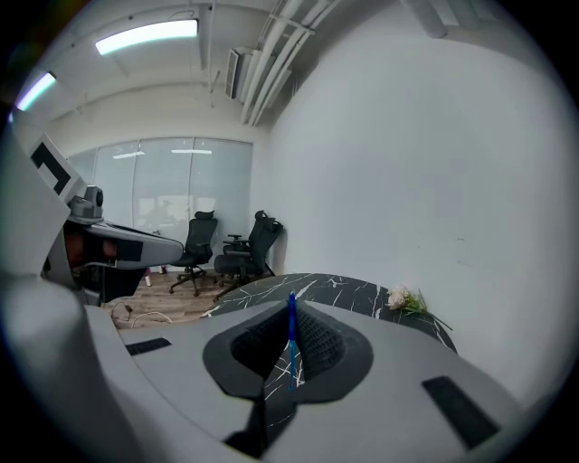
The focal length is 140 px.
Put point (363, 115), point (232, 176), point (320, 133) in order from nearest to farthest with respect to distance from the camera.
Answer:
point (363, 115) → point (320, 133) → point (232, 176)

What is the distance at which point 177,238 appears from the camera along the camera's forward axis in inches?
82.61

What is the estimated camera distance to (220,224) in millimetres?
2439

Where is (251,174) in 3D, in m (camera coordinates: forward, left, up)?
(2.568, 0.837, 1.162)

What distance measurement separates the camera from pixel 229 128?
2201mm

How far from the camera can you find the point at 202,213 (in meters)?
2.14

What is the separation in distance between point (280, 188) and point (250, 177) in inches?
41.98

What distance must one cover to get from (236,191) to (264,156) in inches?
36.43

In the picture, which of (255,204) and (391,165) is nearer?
(391,165)

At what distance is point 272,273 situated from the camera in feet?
7.57

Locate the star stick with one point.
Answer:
(291,355)

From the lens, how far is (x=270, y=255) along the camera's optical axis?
7.617ft

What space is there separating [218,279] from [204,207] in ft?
4.38

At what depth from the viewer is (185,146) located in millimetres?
1918

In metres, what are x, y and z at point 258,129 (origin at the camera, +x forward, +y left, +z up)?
(2.451, 0.727, 2.180)

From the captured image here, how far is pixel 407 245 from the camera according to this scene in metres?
0.51

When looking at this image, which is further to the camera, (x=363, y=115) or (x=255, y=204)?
(x=255, y=204)

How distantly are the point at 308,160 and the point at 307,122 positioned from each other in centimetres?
46.4
